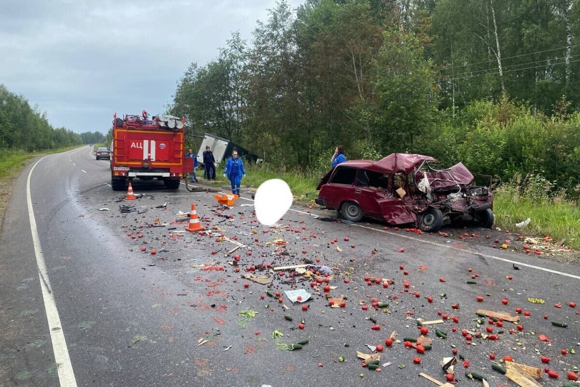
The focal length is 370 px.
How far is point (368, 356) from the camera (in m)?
3.631
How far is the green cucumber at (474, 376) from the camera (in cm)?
332.6
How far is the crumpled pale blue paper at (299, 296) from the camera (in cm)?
507.4
